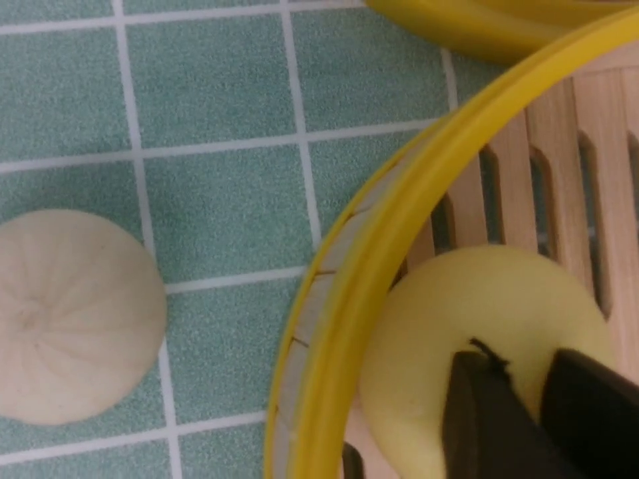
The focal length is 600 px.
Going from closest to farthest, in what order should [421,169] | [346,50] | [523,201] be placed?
[421,169] → [523,201] → [346,50]

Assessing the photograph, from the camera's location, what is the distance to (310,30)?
0.604ft

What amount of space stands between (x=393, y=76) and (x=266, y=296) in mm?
78

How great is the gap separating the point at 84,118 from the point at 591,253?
0.479 feet

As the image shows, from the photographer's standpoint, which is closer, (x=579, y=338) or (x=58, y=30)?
(x=579, y=338)

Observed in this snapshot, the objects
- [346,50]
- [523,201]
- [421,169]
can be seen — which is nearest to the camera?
[421,169]

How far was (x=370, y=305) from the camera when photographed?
0.113 metres

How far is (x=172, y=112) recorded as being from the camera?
0.174 metres

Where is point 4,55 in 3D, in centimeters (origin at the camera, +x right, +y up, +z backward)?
(-8.9, 5.2, -16.6)

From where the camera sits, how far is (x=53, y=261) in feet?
0.434

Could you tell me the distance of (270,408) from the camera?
164 mm

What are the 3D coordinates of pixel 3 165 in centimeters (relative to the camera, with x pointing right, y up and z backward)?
(-8.8, 2.1, -16.3)

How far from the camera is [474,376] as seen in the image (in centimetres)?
10.5

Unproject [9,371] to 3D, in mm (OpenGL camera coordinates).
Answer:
(-68, -29, -129)

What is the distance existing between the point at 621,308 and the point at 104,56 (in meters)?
0.158

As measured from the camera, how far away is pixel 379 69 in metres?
0.187

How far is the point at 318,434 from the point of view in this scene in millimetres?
110

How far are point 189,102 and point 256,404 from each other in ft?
0.295

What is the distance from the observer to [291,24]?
0.183 meters

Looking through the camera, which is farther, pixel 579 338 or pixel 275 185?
pixel 275 185

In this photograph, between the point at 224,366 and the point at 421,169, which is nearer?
the point at 421,169

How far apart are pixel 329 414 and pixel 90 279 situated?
63 mm

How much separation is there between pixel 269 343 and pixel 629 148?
4.54 inches
